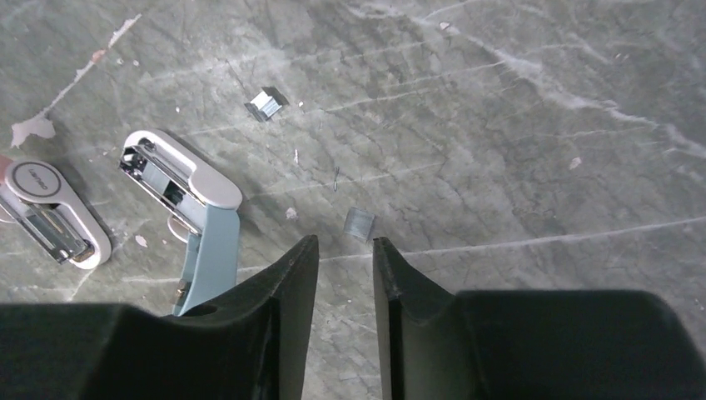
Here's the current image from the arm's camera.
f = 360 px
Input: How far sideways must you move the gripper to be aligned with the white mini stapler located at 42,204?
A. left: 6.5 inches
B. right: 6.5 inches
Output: A
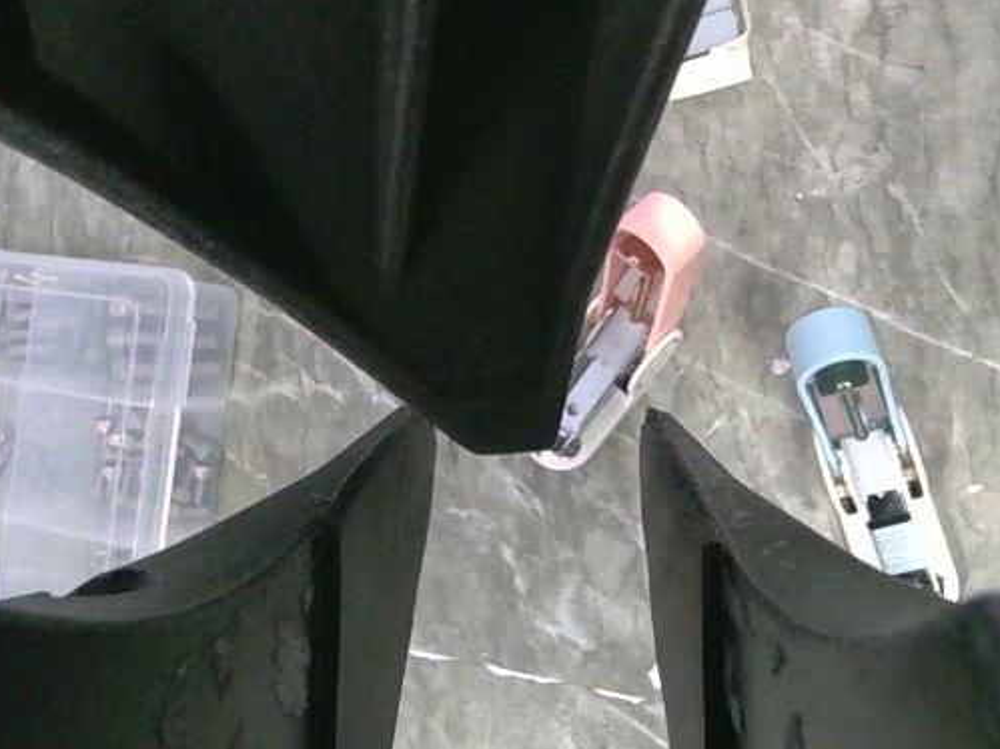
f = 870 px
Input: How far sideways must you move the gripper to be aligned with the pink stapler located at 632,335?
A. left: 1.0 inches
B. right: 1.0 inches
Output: B
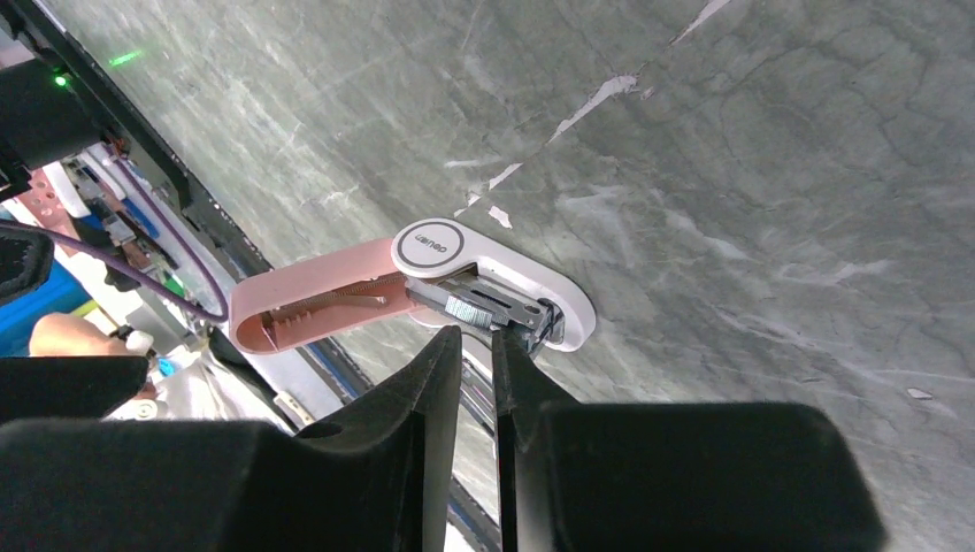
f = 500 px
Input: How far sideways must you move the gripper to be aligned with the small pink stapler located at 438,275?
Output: left: 0.5 inches
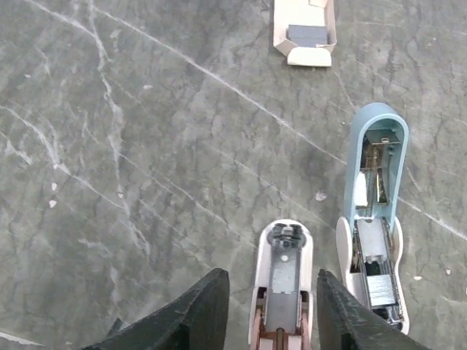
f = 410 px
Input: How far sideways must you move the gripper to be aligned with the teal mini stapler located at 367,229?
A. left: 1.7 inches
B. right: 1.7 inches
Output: B
